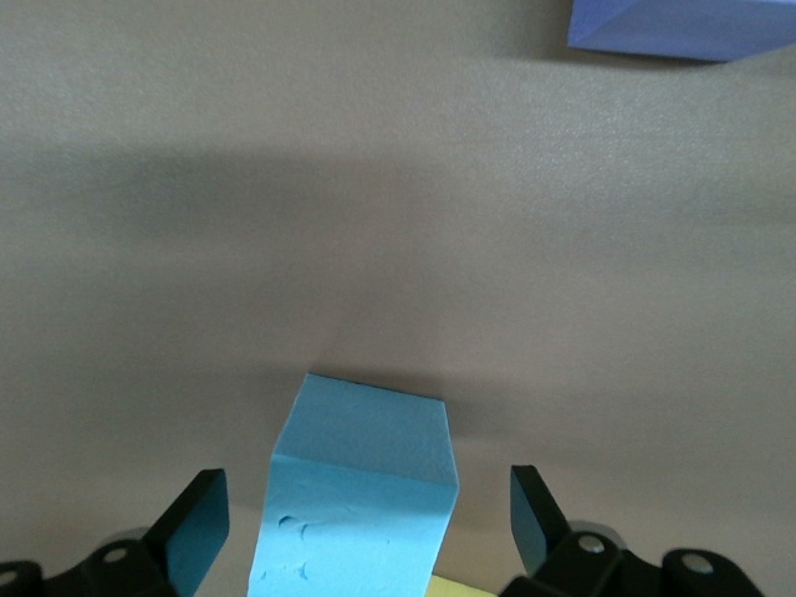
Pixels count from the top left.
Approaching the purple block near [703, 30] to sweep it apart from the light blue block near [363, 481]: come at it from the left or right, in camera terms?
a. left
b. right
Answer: a
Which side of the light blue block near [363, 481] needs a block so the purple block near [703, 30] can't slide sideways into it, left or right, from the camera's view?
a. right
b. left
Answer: a
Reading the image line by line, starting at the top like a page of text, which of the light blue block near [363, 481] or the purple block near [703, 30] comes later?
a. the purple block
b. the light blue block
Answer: b
